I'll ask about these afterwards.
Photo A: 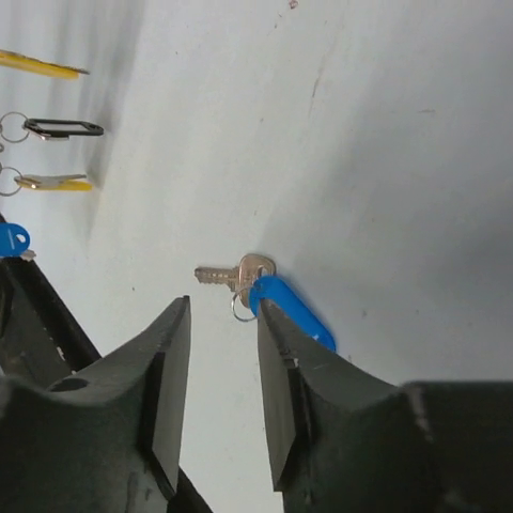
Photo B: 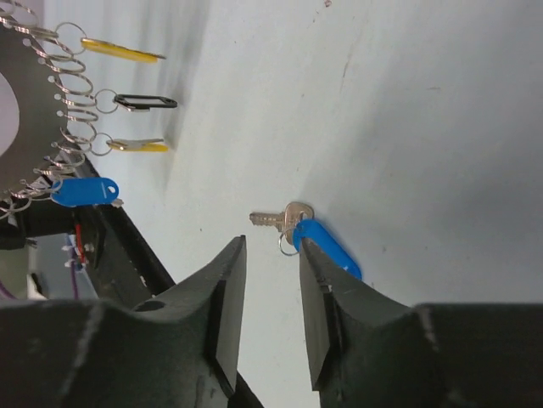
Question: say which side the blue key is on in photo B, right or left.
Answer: left

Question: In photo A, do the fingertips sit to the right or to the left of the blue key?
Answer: right

